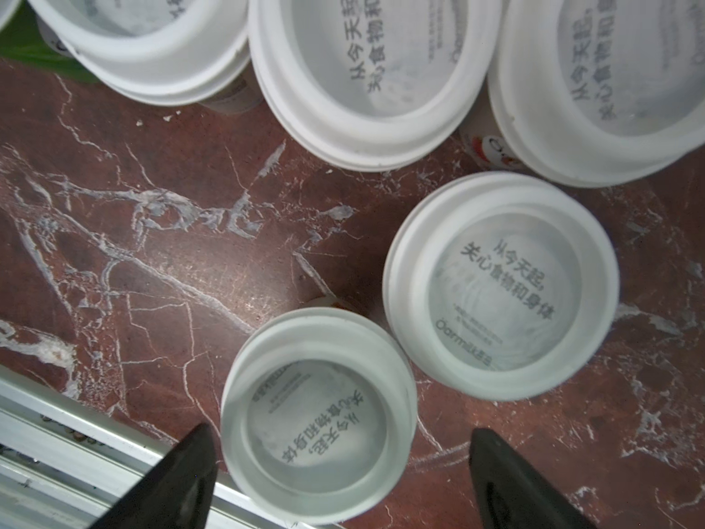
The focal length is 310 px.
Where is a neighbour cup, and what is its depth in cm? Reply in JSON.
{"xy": [500, 283], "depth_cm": 10.4}
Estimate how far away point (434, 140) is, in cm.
9.7
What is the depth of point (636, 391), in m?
0.184
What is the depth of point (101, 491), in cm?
20.1
